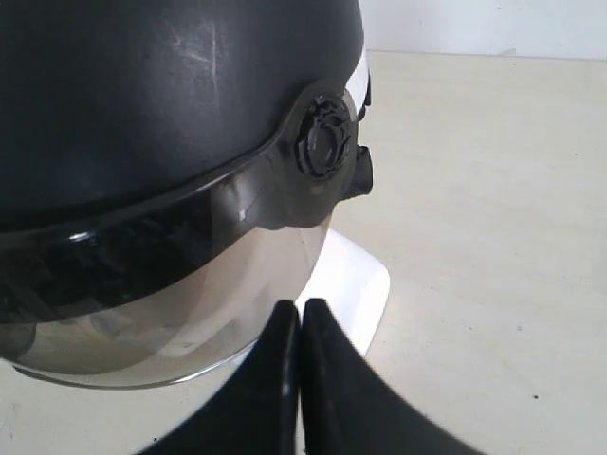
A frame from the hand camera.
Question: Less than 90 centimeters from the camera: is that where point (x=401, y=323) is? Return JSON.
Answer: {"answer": true}

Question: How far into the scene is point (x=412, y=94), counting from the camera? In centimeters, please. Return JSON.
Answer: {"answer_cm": 61.6}

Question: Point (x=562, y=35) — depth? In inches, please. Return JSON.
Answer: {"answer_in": 21.8}

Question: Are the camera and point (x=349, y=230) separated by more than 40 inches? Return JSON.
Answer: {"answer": false}

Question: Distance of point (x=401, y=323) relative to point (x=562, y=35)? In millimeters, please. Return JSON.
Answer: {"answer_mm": 397}

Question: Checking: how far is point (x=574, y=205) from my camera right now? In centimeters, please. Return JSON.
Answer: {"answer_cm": 45.1}

